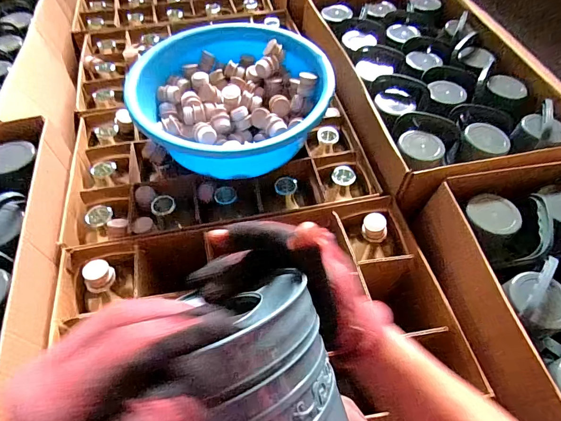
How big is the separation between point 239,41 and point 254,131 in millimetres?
220

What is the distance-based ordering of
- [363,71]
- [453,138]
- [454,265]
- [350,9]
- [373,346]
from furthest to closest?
[350,9]
[363,71]
[453,138]
[454,265]
[373,346]

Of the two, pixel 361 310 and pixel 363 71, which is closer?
pixel 361 310

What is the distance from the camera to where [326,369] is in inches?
8.87

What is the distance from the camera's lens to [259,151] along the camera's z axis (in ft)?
2.18

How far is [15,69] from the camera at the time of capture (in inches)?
31.61

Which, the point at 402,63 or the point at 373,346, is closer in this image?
the point at 373,346

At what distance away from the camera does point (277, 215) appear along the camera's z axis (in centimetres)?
72.4

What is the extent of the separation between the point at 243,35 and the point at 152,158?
332 mm

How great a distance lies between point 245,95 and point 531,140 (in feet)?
1.84

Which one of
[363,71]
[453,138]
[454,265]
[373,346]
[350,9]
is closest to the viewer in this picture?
[373,346]

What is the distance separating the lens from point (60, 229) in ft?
2.12

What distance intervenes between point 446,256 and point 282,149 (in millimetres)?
337

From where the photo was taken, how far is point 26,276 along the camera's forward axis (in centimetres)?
53.8

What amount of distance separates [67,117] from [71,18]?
407 millimetres

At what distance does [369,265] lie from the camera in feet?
2.37

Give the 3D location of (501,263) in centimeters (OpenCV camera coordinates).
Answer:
(37.4, 9.0, 61.6)

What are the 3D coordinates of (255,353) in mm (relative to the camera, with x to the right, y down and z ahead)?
(-13, 72, 183)

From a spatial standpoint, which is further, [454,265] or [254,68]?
[254,68]

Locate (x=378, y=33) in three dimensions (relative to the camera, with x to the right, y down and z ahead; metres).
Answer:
(0.259, -0.465, 0.955)

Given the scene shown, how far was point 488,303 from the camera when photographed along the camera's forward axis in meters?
0.53

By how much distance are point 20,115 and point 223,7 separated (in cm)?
63.7

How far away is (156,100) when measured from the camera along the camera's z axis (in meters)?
0.74
